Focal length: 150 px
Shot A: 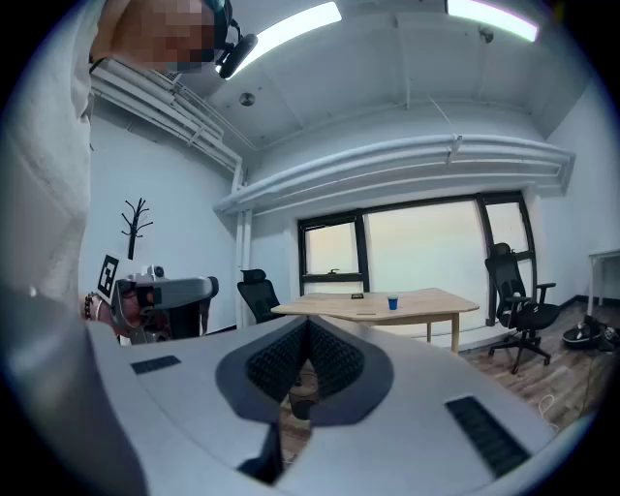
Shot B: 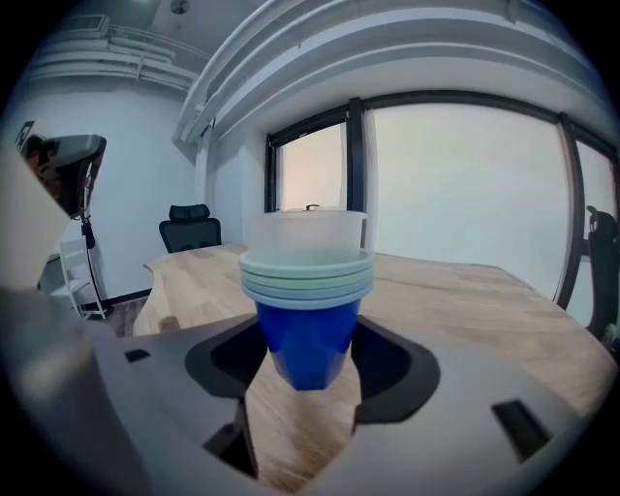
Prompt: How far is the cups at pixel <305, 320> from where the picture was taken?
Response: 0.06 m

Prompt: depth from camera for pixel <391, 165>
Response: 0.82 m

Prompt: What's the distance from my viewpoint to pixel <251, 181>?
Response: 1.25 m

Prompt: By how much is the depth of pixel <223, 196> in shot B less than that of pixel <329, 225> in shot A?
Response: 0.62 m

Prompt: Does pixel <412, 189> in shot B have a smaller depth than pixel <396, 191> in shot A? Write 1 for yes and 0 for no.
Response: 1

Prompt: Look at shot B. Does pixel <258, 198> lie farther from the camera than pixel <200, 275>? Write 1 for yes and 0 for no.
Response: 1

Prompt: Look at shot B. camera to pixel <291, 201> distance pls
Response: 1.34 m

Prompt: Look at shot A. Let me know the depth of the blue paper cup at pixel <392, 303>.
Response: 0.82 m

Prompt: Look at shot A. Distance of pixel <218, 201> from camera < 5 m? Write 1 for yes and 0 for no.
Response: 1

